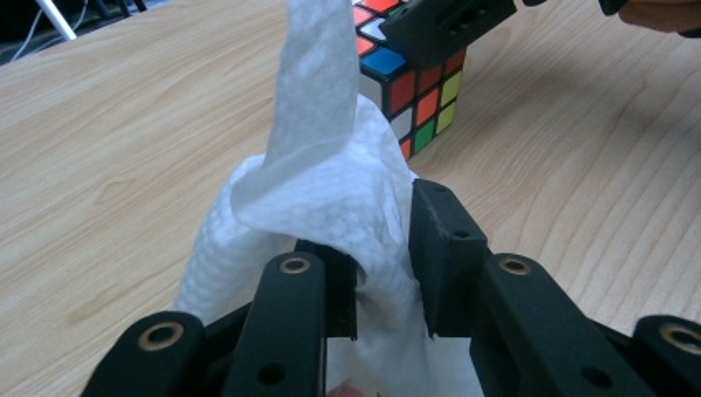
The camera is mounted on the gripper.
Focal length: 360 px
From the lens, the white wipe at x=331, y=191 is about 84 mm away.
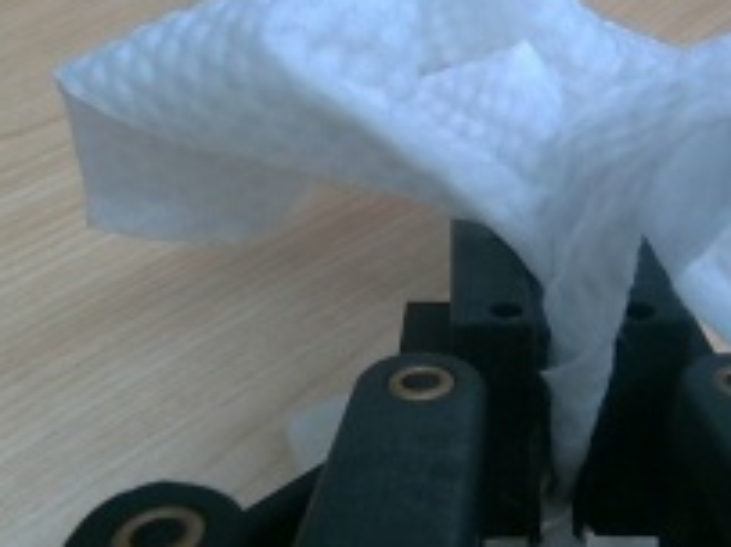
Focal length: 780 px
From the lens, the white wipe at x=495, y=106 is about 94 mm away.
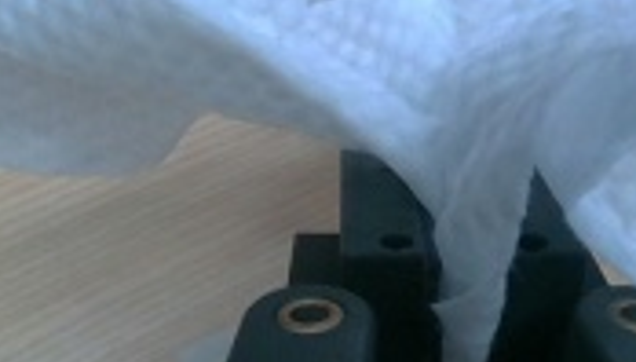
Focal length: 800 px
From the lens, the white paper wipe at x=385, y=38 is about 96 mm away.
